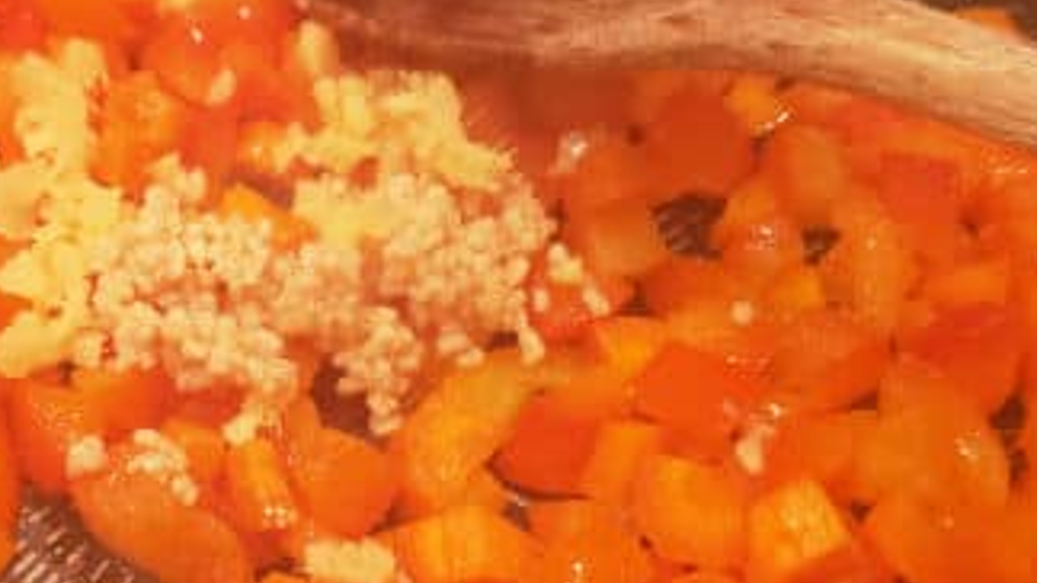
> The diced orange vegetable piece at (x=158, y=526) — real length? Use centimeters.
Around 2.4 centimeters, longest side.
> How far does the camera sit from the diced orange vegetable piece at (x=158, y=526)? Use centimeters.
25.9 centimeters, roughly.
